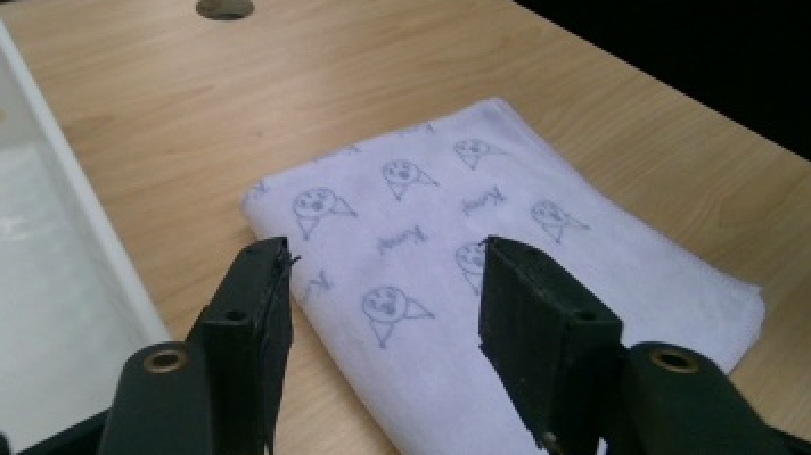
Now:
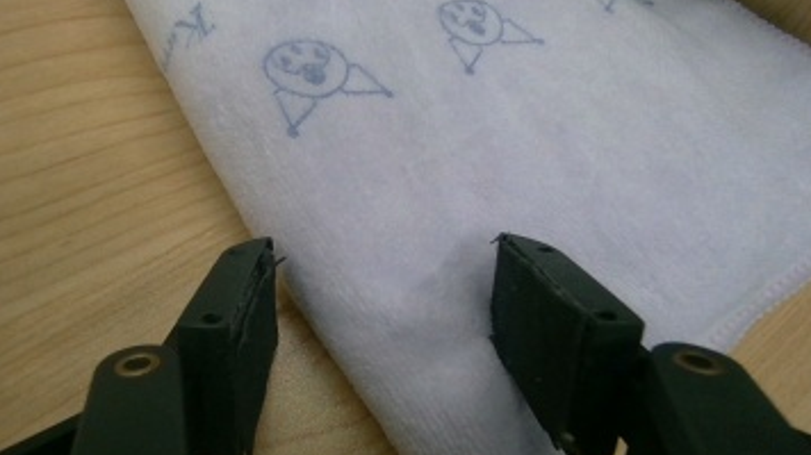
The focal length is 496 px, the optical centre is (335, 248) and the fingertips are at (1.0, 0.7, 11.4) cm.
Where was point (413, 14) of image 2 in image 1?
[440, 260]
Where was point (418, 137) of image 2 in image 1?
[451, 340]
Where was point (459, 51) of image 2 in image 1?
[470, 280]
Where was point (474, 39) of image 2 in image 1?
[478, 271]
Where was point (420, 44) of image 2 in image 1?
[447, 279]
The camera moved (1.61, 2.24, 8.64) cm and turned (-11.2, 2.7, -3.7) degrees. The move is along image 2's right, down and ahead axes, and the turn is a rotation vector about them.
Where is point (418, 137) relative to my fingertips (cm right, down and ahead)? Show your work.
In image 1: (451, 340)
Lens distortion: small
Without the rotation = (451, 340) rotated by (11.2, -2.7, 3.7) degrees = (422, 248)
Shift in y = 248 - 137 = 111 px
Pixels from centre = 248 - 248 = 0 px
Depth = (focal length * move down - pixels from centre * move ahead) / shift = (496 * 2.24 - 0 * 8.64) / 111 = (1111.04 - 0) / 111 = 1111.04 / 111 = 10.0 cm
Right of the camera = (x - centre x) * depth / focal length = (418 - 335) * 10.0 / 496 = 1.7 cm
Down from the camera = (y - centre y) * depth / focal length = (137 - 248) * 10.0 / 496 = -2.2 cm
Offset = (right, down, depth) - fingertips = (1.7, -2.2, 10.0) - (1.0, 0.7, 11.4) = (0.7, -2.9, -1.4) cm
Would closing now pinch that exact spot? no
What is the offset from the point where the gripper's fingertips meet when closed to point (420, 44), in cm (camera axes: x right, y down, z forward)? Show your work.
In image 1: (447, 279)
Lens distortion: small
Without the rotation = (447, 279) rotated by (11.2, -2.7, 3.7) degrees = (424, 188)
Shift in y = 188 - 44 = 144 px
Pixels from centre = 188 - 248 = -60 px
Depth = (focal length * move down - pixels from centre * move ahead) / shift = (496 * 2.24 - (-60) * 8.64) / 144 = (1111.04 - (-518.4)) / 144 = 1629.44 / 144 = 11.3 cm
Right of the camera = (x - centre x) * depth / focal length = (420 - 335) * 11.3 / 496 = 1.9 cm
Down from the camera = (y - centre y) * depth / focal length = (44 - 248) * 11.3 / 496 = -4.6 cm
Offset = (right, down, depth) - fingertips = (1.9, -4.6, 11.3) - (1.0, 0.7, 11.4) = (0.9, -5.3, -0.1) cm
Would closing now pinch that exact spot? no
